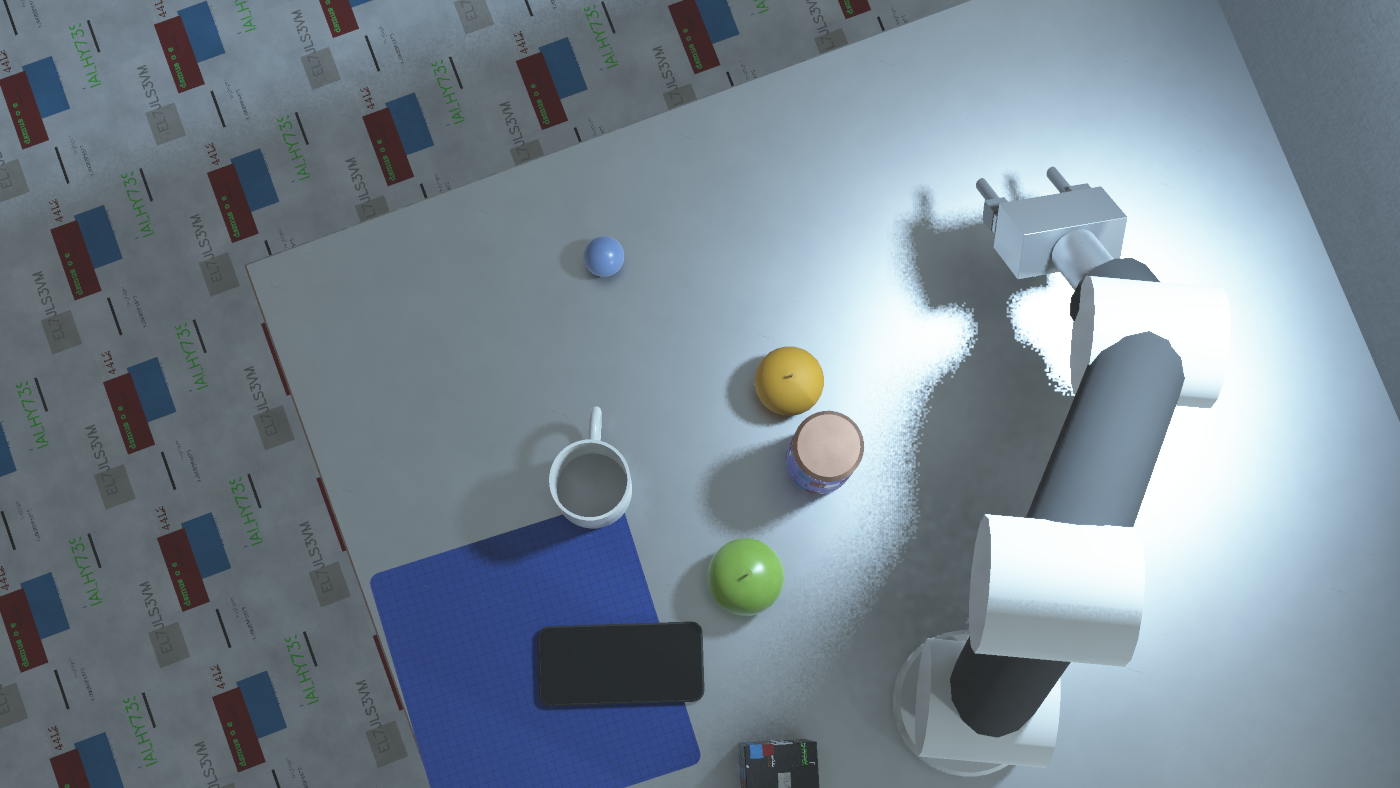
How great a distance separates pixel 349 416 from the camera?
2069 millimetres

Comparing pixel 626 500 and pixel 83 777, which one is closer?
pixel 626 500

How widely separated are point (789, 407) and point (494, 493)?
299 mm

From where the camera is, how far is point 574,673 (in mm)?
2028

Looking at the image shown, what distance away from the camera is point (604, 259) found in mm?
2056

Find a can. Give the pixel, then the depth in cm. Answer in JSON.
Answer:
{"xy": [824, 452], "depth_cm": 194.8}

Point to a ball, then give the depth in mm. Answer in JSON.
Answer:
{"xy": [603, 256], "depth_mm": 2056}

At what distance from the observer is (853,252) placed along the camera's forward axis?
2100mm

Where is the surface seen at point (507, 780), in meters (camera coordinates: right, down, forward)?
(-0.183, 0.368, 2.020)

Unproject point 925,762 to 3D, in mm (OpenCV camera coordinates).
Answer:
(213, 349, 2009)

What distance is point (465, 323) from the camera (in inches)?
82.04

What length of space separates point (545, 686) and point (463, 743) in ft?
0.312

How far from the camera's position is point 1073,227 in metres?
1.905

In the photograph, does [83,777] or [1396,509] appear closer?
[1396,509]

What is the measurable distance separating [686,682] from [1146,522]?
1.555 feet

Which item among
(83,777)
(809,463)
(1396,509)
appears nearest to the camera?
(809,463)

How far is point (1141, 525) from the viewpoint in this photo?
2.065 m

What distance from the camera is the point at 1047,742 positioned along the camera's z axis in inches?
72.76

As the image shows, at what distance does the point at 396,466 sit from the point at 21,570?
0.983m
